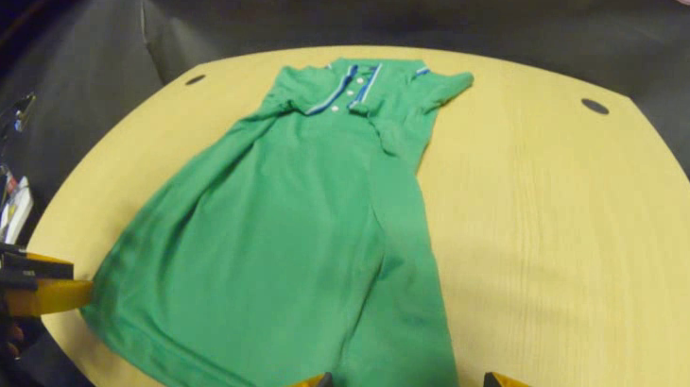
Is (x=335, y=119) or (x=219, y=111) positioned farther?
(x=219, y=111)

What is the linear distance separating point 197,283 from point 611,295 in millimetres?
328

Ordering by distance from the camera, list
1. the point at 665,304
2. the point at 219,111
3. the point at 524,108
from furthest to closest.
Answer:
the point at 219,111, the point at 524,108, the point at 665,304

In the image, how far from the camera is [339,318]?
186 mm

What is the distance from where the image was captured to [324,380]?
12.6cm

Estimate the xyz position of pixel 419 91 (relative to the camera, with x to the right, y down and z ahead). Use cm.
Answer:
(9.7, -17.3, 42.3)

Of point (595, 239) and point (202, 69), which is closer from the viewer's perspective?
point (595, 239)

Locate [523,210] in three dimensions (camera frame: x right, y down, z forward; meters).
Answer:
(0.149, 0.010, 0.233)

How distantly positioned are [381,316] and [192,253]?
6.85 inches

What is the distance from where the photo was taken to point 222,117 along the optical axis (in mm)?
456

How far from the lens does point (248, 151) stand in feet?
1.141

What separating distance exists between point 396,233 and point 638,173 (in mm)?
329

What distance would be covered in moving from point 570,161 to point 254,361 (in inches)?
14.51

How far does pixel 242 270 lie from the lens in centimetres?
22.6

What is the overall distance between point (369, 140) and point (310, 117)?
0.096m

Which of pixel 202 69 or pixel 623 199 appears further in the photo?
pixel 202 69

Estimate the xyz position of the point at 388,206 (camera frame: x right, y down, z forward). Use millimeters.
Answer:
(36, 11, 255)

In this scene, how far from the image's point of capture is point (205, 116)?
48.1 cm

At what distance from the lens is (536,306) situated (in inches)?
6.58

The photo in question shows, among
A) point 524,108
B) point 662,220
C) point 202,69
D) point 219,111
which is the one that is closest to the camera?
point 662,220

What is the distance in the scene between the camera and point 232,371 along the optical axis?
0.541ft

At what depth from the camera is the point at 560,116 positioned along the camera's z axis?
36.0 centimetres

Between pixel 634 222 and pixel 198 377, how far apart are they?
410 millimetres
